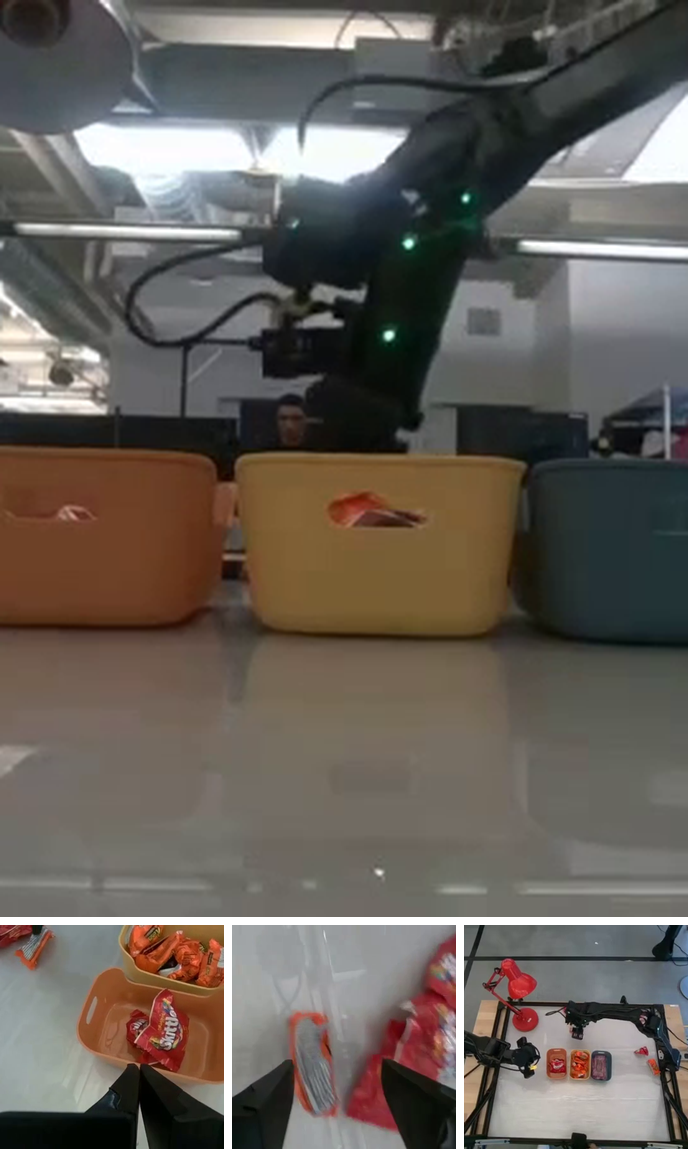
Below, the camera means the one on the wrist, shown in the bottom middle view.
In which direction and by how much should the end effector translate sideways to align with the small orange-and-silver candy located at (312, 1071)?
left 17 mm
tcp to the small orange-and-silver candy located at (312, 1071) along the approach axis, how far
about 24 mm
